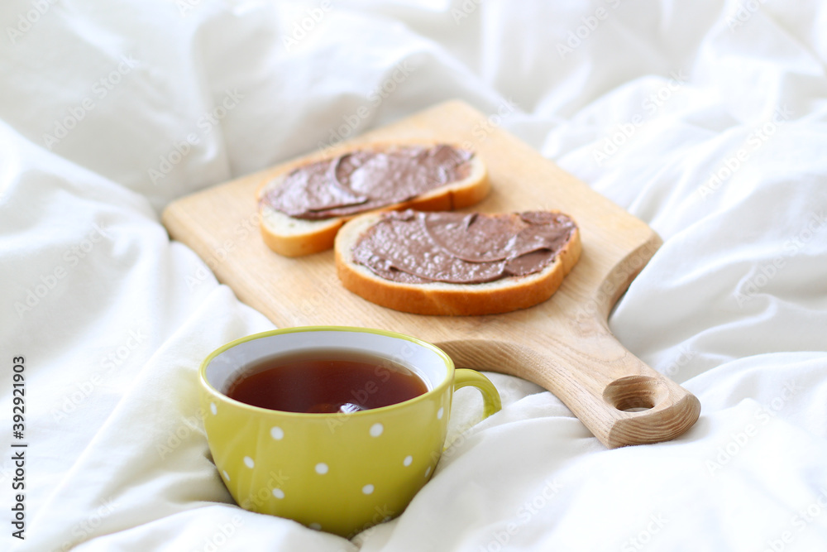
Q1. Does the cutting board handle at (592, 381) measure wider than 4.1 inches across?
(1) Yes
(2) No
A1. 2

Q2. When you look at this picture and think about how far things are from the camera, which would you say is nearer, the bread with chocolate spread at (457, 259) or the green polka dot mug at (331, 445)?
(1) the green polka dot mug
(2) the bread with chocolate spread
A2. 1

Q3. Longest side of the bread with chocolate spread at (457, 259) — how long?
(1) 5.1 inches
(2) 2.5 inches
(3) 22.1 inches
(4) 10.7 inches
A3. 1

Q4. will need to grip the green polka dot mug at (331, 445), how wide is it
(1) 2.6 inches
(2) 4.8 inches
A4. 2

